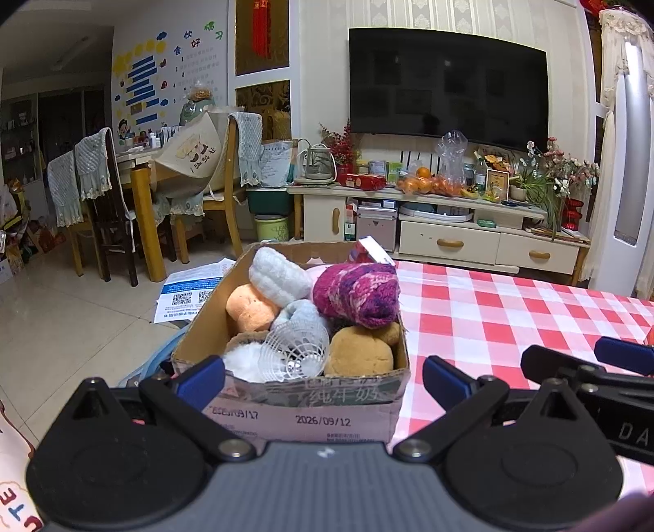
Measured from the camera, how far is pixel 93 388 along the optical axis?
0.228ft

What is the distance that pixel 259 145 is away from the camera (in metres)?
1.564

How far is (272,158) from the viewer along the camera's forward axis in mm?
1651

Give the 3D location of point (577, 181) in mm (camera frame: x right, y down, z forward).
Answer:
(1319, -540, 1117)

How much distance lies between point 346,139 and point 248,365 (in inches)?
61.09

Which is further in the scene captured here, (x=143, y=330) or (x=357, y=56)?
(x=357, y=56)

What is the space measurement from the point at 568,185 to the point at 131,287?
2334 mm

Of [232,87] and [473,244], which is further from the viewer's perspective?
[232,87]

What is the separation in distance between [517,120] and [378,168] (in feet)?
2.699

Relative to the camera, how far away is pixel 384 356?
0.783 feet

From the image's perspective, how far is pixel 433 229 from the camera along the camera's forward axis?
4.496 ft

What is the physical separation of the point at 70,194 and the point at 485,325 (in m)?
1.911

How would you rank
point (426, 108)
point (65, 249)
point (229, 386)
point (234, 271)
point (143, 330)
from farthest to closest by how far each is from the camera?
1. point (65, 249)
2. point (426, 108)
3. point (143, 330)
4. point (234, 271)
5. point (229, 386)

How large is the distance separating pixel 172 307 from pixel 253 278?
391 mm

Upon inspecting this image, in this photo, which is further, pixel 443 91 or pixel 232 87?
pixel 232 87

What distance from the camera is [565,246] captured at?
118.1 centimetres

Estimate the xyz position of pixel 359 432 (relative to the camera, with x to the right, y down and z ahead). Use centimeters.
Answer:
(2.9, 12.5, 23.6)

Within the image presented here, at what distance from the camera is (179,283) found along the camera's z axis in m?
0.716

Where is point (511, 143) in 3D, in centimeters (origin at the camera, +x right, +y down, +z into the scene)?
(97.4, -73.6, 124.8)

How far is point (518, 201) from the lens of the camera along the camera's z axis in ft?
4.222

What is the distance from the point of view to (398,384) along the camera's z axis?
211mm

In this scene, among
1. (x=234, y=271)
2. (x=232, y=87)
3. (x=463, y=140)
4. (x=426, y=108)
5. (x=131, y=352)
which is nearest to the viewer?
(x=234, y=271)

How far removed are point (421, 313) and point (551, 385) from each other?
0.394 metres
